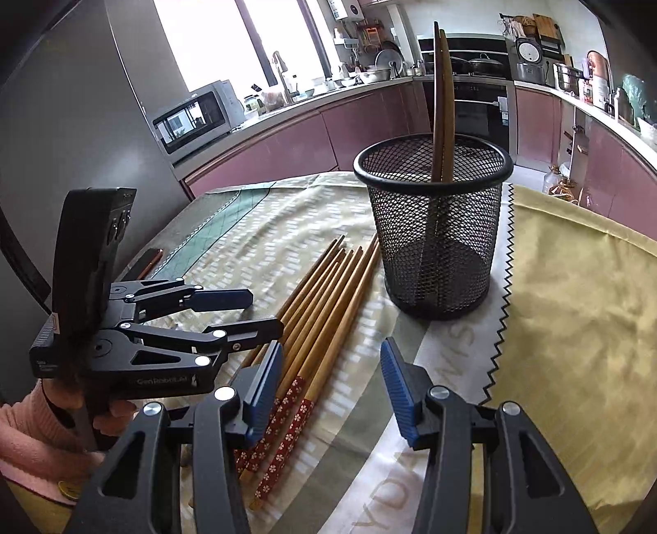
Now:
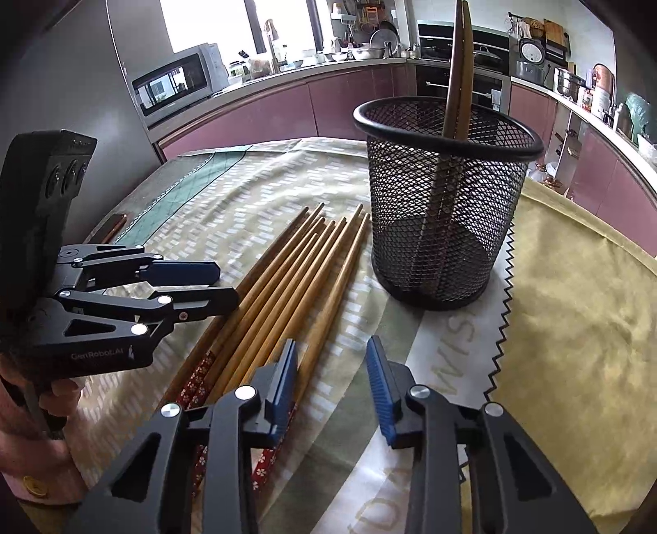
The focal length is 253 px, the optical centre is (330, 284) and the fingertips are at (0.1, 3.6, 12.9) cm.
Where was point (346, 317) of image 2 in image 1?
[362, 331]
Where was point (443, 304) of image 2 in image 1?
[445, 315]
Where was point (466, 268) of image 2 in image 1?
[462, 282]
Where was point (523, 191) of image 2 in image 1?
[522, 202]
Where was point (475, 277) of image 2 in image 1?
[472, 289]
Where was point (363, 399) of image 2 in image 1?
[379, 398]
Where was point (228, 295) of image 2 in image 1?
[273, 325]
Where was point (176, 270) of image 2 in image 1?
[215, 298]
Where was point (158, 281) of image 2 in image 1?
[199, 308]
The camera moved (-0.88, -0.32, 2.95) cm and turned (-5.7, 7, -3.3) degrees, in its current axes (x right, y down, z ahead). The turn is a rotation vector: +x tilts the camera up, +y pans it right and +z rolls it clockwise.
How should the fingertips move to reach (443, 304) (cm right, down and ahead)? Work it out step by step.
Match in image 1: (445, 315)
Lens distortion: small
Corrected for the turn = (445, 315) rotated by (5.7, -7, 3.3) degrees = (408, 294)
Shift in x = 408 - 443 = -35 px
Pixels from centre = 408 - 330 = 78 px
Depth = (focal length * move right - pixels from centre * move ahead) / shift = (253 * (-0.88) - 78 * 2.95) / (-35) = (-222.64 - 230.1) / (-35) = -452.74 / (-35) = 12.9 cm
Right of the camera: about 6.2 cm
Down from the camera: about 1.1 cm
From the fingertips = (right, down, depth) - fingertips = (6.2, 1.1, 12.9) - (0.1, 3.6, 12.9) = (6.1, -2.5, 0.0) cm
Between the fingers? no
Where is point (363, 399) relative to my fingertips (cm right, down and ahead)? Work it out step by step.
Match in image 1: (379, 398)
Lens distortion: too large to triangulate
Estimated depth: about 11.2 cm
Right of the camera: about 1.6 cm
Down from the camera: about 5.5 cm
From the fingertips = (right, down, depth) - fingertips = (1.6, 5.5, 11.2) - (0.1, 3.6, 12.9) = (1.5, 1.9, -1.7) cm
Between the fingers? maybe
